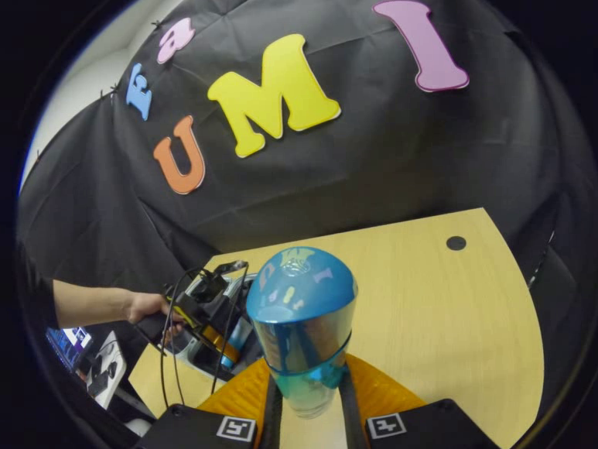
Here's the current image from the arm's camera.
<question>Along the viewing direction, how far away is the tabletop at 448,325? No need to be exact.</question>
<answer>In this image, the depth of the tabletop at 448,325 is roughly 31 centimeters.</answer>
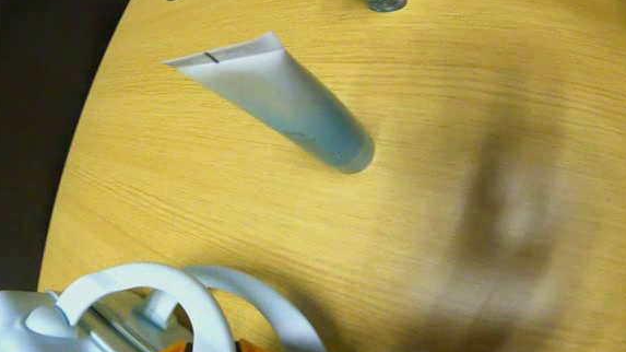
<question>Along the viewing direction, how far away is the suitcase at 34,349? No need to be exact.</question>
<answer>In this image, the depth of the suitcase at 34,349 is roughly 10 centimeters.</answer>
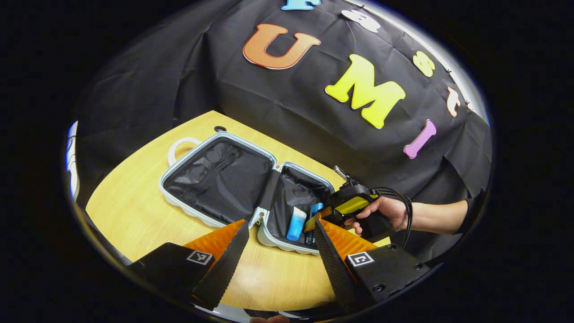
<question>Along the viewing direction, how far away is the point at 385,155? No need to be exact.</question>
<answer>In this image, the depth of the point at 385,155 is roughly 66 centimeters.</answer>
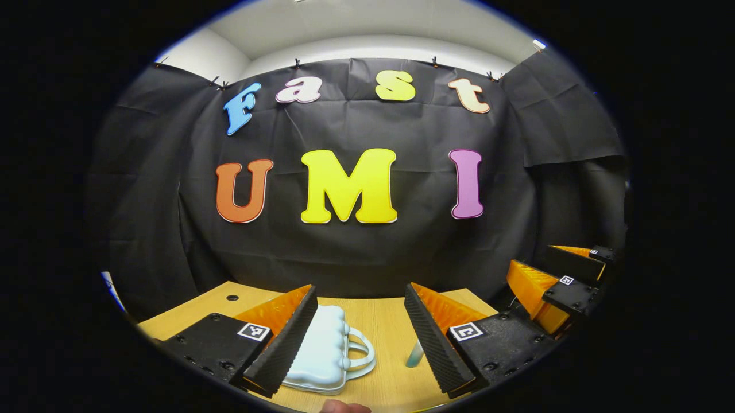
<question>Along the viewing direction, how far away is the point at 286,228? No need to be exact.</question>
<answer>In this image, the depth of the point at 286,228 is roughly 62 centimeters.</answer>
